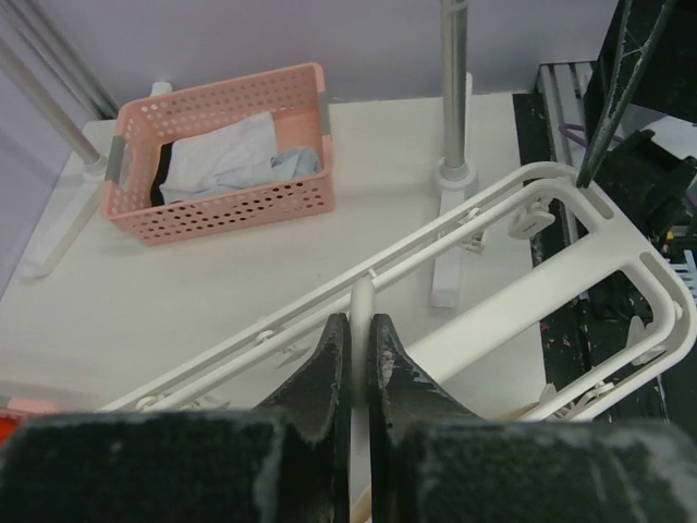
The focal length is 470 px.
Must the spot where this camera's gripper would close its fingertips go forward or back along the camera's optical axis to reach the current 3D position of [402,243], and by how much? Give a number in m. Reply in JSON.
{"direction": "forward", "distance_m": 0.119}

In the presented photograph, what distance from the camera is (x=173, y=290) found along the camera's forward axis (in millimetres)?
611

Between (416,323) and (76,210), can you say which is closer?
(416,323)

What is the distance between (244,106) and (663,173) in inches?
21.59

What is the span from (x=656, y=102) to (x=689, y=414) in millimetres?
341

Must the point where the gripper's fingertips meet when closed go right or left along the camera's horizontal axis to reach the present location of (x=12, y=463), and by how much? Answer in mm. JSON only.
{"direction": "left", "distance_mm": 27}

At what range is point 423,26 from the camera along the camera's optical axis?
0.665 metres

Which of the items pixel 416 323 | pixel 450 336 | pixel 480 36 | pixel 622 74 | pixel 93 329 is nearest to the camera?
pixel 622 74

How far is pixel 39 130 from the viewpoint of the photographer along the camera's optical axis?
727 mm

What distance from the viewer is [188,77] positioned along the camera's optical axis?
2.546 feet

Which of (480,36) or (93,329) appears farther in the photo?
(480,36)

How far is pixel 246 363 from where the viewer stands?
0.836 ft

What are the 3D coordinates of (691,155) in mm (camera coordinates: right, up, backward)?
(308, 96, -407)

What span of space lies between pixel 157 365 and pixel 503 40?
640 millimetres

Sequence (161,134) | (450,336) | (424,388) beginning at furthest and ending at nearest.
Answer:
(161,134), (450,336), (424,388)

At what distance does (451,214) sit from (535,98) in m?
0.511

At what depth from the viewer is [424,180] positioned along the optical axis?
62.7 centimetres

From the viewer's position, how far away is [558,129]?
2.078 feet

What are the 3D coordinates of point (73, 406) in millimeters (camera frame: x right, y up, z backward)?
(-319, -169, -555)

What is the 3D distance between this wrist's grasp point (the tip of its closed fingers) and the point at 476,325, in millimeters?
117

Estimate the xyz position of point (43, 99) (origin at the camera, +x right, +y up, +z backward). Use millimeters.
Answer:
(-375, 199, -590)

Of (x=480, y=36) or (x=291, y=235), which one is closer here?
(x=291, y=235)

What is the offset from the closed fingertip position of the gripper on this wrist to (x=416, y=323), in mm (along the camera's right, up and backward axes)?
(73, -51, -382)

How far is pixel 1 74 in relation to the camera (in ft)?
2.201

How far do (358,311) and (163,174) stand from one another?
0.647 metres

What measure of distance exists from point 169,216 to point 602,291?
20.36 inches

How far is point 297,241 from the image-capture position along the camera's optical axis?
0.615 metres
